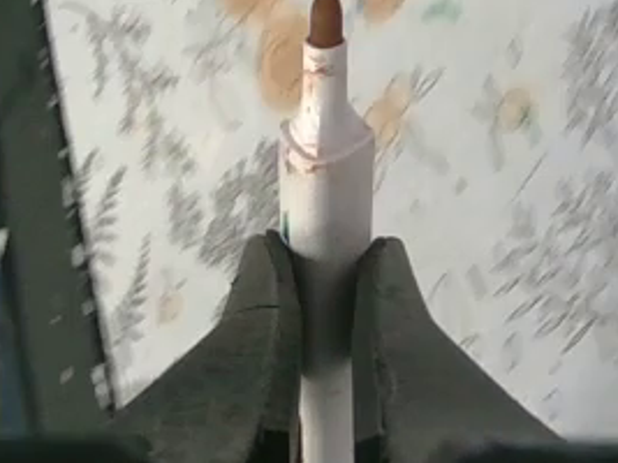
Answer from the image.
### Let me know the depth of the spot at pixel (471, 237). Give it in m. Number only.
0.248

### Estimate the extra distance from the camera to the spot at pixel (508, 56) compared with the spot at pixel (288, 297). Give it in m. Number only.
0.123

### Between the spot at pixel (415, 153) and the spot at pixel (200, 373), which is further from where the shot was taken?
spot at pixel (415, 153)

### what is distance of the spot at pixel (40, 128) to the camera
Give it in m. Number only.
0.395

### How far is the spot at pixel (288, 297) away from the spot at pixel (415, 153)? Give it in m. Number only.
0.148

### Estimate how far from the lens the spot at pixel (260, 420) is. Give it in m. Number only.
0.084

